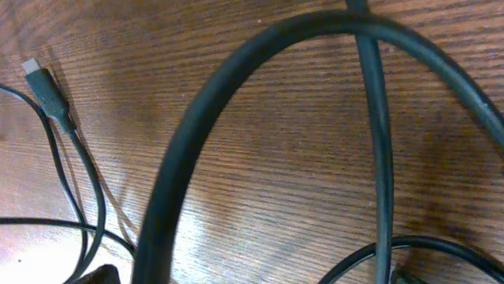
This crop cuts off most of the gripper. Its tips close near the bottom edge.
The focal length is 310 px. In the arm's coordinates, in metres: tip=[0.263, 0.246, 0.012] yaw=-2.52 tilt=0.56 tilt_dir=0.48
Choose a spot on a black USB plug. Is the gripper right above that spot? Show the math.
Black USB plug: at (42, 82)
Spot straight below the gripper: (292, 244)
Error right in the image ≈ -0.148 m
Error up in the image ≈ 0.052 m
Image right, in the arm's axes = (cos(yaw), sin(yaw)) = (cos(-2.52), sin(-2.52)) = (-0.813, -0.582)
Image up, in the arm's axes = (-sin(yaw), cos(yaw)) = (0.582, -0.813)
Move = error right · image right + error up · image up = -0.148 · (-0.813, -0.582) + 0.052 · (0.582, -0.813) = (0.151, 0.044) m
New position = tip + move = (0.263, 0.246) + (0.151, 0.044) = (0.414, 0.290) m
Distance to move = √(0.151² + 0.044²) = 0.157 m
Lined up (within 0.02 m)? 0.157 ≥ 0.02, so no
